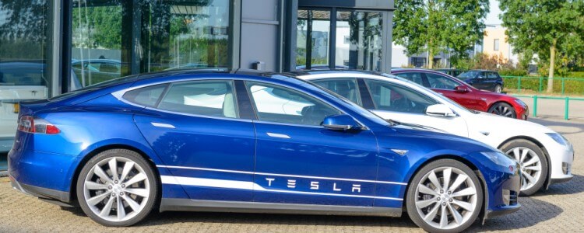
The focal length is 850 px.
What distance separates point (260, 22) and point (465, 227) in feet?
23.6

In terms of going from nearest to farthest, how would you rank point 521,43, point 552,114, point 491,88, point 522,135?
point 522,135
point 552,114
point 491,88
point 521,43

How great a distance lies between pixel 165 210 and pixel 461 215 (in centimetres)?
253

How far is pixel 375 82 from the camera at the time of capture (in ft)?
33.3

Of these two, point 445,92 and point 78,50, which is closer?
point 78,50

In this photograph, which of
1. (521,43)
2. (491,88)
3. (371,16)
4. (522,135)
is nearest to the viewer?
(522,135)

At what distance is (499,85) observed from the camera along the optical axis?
45219mm

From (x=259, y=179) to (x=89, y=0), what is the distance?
4.96 meters

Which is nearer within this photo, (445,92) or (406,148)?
(406,148)

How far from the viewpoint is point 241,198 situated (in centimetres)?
706

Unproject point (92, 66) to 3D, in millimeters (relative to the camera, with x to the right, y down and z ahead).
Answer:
(-2615, -658, 11094)

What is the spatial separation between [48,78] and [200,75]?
147 inches

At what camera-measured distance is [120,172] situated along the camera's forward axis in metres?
7.00

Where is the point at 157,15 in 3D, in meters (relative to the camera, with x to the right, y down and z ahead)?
(-1.90, -1.44, 11.98)

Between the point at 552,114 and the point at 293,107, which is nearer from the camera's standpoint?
the point at 293,107

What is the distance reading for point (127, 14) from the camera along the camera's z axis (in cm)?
1152

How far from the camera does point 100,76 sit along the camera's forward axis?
11250 millimetres

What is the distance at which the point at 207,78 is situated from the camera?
7.43m

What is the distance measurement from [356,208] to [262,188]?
823 mm

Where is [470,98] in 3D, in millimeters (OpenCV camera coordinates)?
(4367, -447, 20703)

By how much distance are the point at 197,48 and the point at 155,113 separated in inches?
218

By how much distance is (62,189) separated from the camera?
695 cm

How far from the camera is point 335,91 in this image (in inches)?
397
